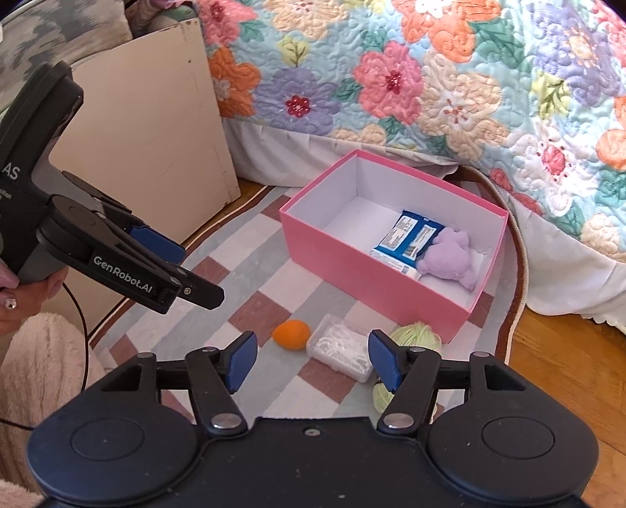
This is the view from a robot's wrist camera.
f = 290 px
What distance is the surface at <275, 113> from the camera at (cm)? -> around 49 cm
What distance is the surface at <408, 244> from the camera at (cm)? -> around 44 cm
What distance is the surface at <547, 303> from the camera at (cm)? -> around 36 cm
